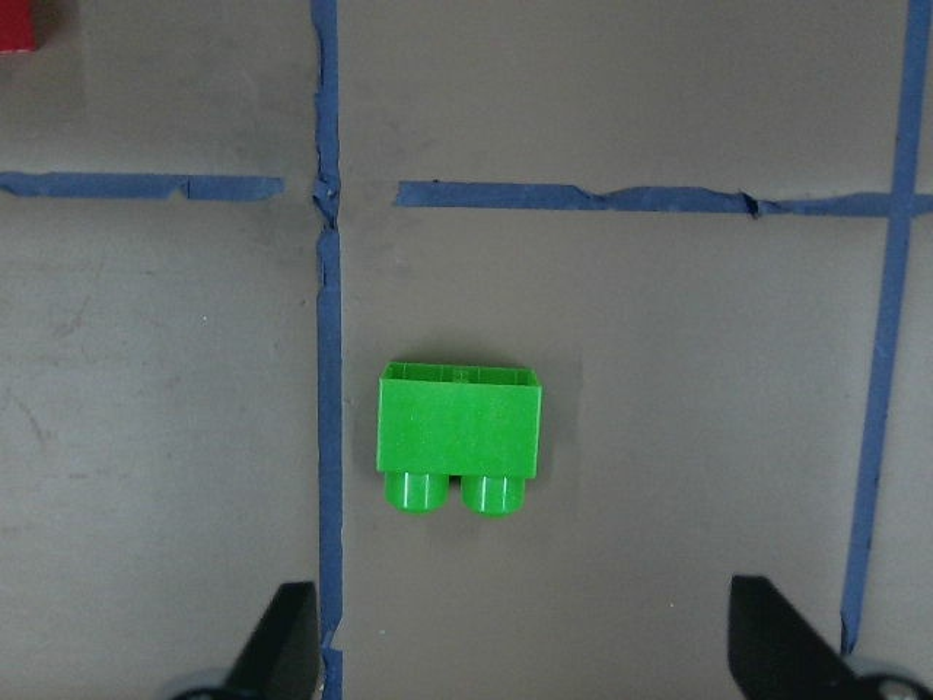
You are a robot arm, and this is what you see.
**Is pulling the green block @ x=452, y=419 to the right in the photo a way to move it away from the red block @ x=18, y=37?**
yes

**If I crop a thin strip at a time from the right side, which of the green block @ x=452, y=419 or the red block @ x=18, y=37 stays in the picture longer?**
the red block

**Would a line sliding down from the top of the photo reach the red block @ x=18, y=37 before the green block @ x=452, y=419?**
yes

